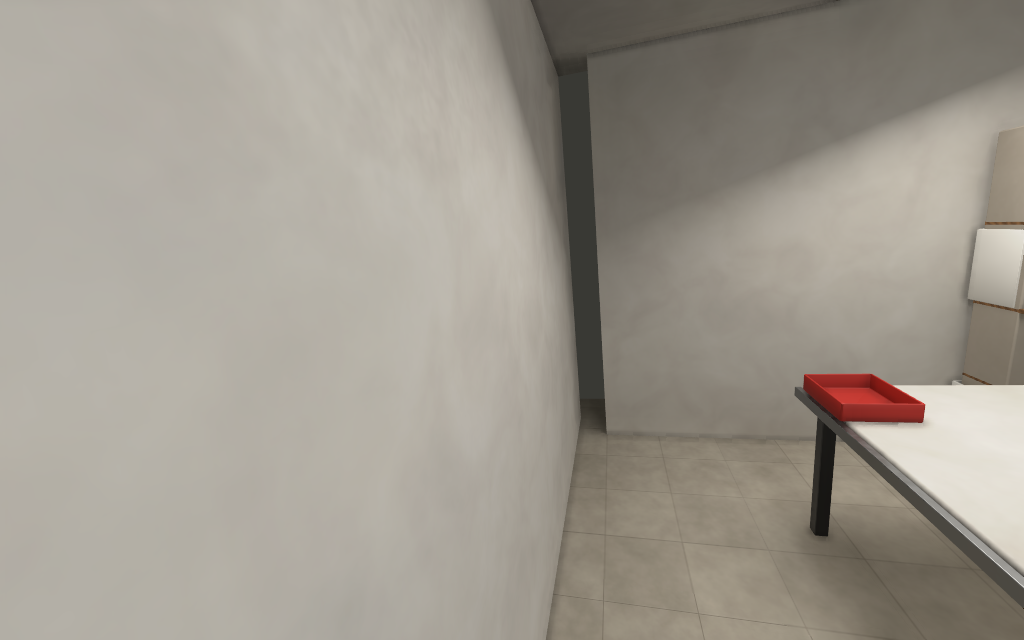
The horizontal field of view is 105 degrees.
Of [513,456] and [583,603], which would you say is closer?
[513,456]

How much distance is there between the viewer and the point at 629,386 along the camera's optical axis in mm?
3070

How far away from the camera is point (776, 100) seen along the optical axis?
2.436 m

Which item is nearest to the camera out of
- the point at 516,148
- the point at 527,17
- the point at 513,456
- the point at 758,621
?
the point at 513,456

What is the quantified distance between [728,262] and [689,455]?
1.384 metres

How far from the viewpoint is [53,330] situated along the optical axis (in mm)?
246

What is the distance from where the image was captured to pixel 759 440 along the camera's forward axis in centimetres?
291.1

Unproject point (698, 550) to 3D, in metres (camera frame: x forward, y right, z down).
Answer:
(2.007, 0.950, 1.174)

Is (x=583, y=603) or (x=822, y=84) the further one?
(x=822, y=84)

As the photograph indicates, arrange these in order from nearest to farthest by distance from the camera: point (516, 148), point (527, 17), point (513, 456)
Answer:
1. point (513, 456)
2. point (516, 148)
3. point (527, 17)

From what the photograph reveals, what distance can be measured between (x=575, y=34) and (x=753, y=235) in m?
1.702

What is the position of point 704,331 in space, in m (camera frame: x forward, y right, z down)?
(2.845, 1.390, 0.083)

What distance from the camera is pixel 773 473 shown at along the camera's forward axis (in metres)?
2.533

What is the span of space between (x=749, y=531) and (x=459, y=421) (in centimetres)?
205.6

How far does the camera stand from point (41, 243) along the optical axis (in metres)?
0.242

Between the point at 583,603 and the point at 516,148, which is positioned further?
the point at 583,603

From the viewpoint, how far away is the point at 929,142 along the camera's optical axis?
2308mm

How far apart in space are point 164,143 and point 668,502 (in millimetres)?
2690

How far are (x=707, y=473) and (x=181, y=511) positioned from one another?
2.893 metres

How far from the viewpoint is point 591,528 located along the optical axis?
2.226 meters

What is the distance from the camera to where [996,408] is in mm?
1596

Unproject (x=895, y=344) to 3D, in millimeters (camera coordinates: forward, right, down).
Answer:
(2581, 2511, 160)

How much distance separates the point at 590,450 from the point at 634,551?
0.985 meters
